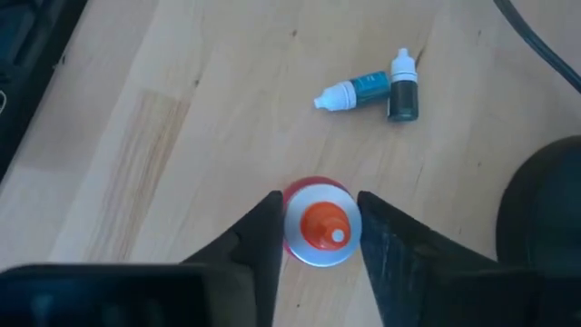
(1) If the white cap @ [404, 73] is the target, which direction of camera turn would worsen the aim, right or left?
Solution: left
(2) Which half of the picture would contain the small dark food coloring bottle @ [402, 113], left or right, after a flip that keeps the top and bottom edges where they are?
Solution: left
